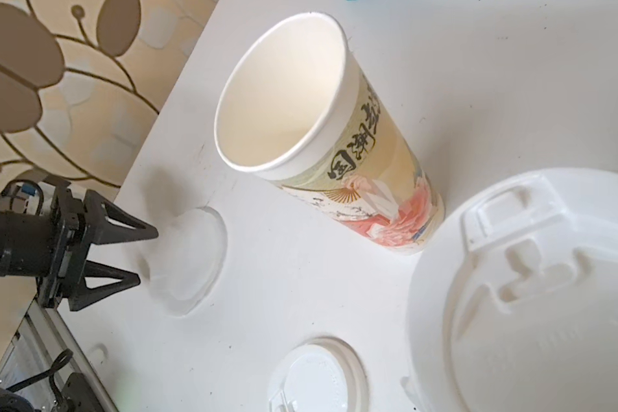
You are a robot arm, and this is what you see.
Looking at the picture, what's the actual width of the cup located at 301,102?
around 75 millimetres
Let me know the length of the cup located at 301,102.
around 134 millimetres
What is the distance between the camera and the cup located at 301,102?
around 247 millimetres
